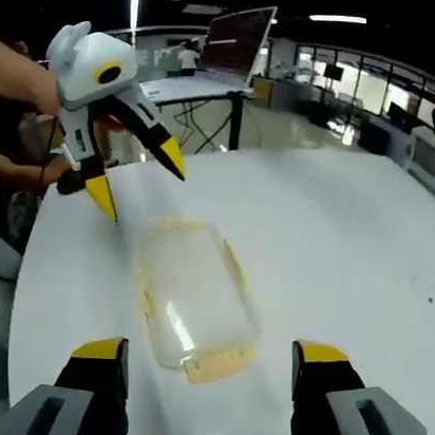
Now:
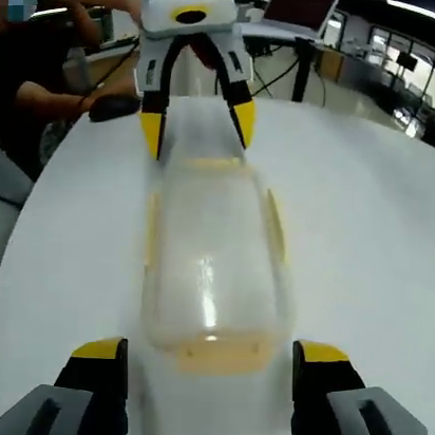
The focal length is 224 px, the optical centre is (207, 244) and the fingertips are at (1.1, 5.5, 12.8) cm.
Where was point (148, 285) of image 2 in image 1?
[152, 326]
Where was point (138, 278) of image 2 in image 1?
[141, 323]
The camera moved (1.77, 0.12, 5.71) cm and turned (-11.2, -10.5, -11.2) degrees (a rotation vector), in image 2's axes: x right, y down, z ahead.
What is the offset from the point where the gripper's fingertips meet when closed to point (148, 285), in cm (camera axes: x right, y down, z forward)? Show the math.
Match in image 1: (152, 326)
Lens distortion: too large to triangulate
Depth ≈ 16.5 cm
Right of the camera ≈ -4.5 cm
Down from the camera ≈ 3.2 cm
From the fingertips = (right, down, depth) - fingertips = (-4.5, 3.2, 16.5) - (1.1, 5.5, 12.8) = (-5.6, -2.3, 3.7) cm
Between the fingers? no
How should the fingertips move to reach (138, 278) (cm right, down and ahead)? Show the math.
Match in image 1: (141, 323)
Lens distortion: too large to triangulate
Depth ≈ 16.8 cm
Right of the camera ≈ -5.3 cm
Down from the camera ≈ 2.7 cm
From the fingertips = (right, down, depth) - fingertips = (-5.3, 2.7, 16.8) - (1.1, 5.5, 12.8) = (-6.4, -2.8, 4.0) cm
Between the fingers? no
